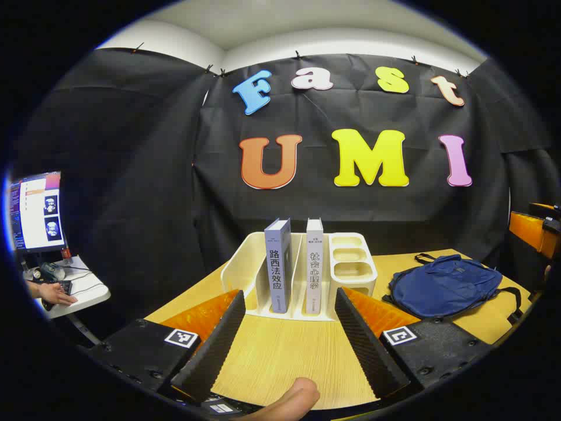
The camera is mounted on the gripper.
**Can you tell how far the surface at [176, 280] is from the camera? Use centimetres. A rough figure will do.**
78 centimetres

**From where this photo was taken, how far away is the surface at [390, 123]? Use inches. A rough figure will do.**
27 inches

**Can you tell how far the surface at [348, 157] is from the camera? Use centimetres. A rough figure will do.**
76 centimetres

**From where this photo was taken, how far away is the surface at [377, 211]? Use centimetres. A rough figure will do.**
74 centimetres

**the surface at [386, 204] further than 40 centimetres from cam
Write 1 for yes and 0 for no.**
1

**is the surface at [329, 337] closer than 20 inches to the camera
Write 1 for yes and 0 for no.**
1

